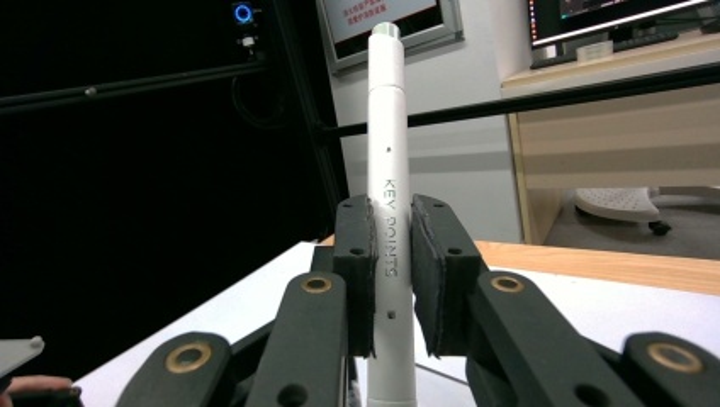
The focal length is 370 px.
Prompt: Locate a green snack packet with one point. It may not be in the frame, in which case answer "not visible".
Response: not visible

